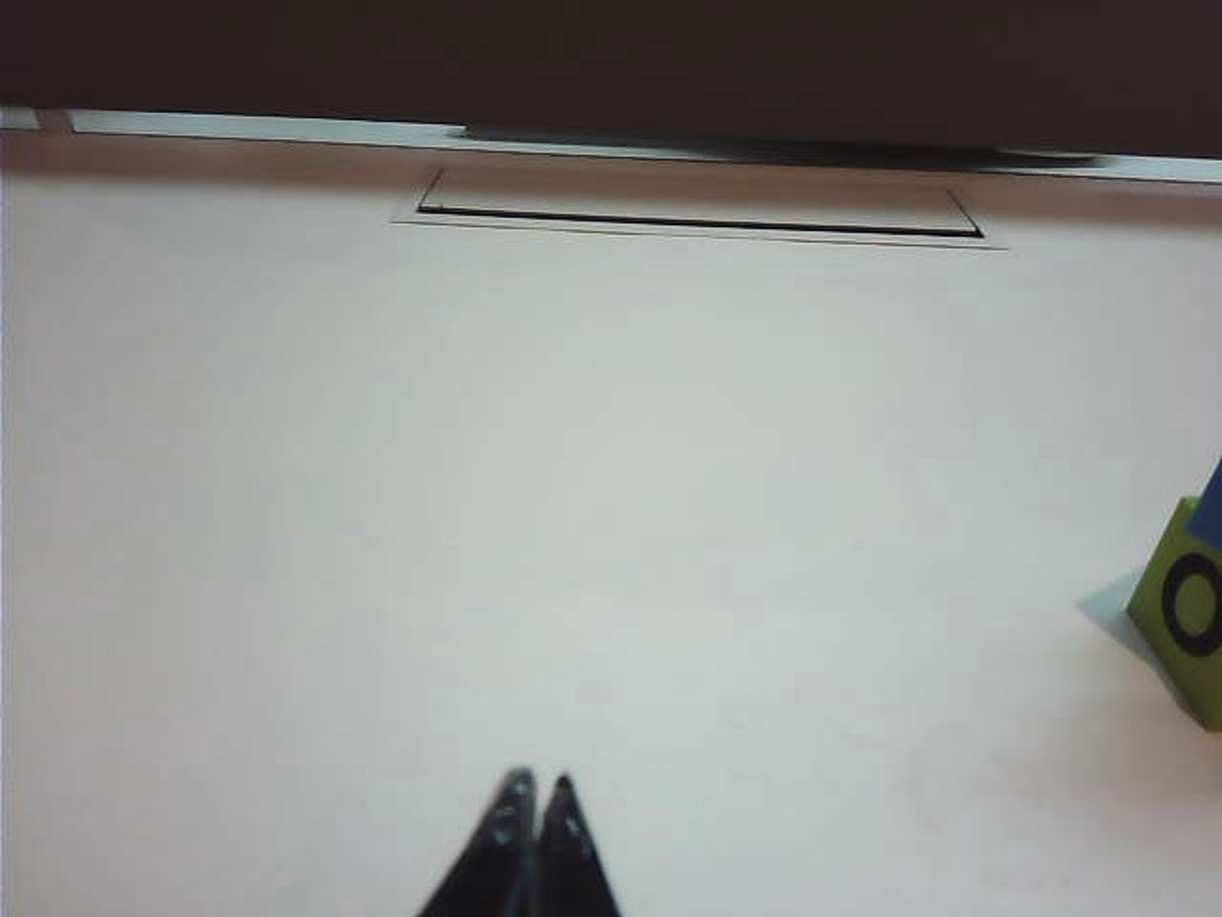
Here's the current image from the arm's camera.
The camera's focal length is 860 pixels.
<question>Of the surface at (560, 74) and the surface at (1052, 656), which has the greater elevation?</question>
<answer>surface at (560, 74)</answer>
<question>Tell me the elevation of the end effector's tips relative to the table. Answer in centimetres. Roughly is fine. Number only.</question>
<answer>13</answer>
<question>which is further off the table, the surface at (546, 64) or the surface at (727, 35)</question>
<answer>surface at (727, 35)</answer>
